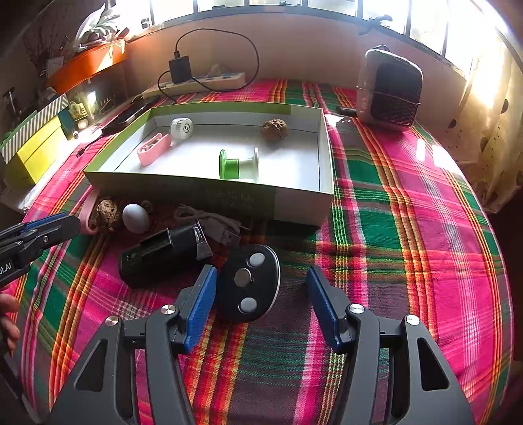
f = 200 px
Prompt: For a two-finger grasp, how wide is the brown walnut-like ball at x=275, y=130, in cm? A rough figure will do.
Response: Roughly 3 centimeters.

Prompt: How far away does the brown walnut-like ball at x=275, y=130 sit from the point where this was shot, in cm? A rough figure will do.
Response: Roughly 20 centimeters.

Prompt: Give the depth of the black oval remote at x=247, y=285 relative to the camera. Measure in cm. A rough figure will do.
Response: Roughly 10 centimeters.

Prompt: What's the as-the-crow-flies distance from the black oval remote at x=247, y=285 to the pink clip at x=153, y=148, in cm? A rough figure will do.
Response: Roughly 18 centimeters.

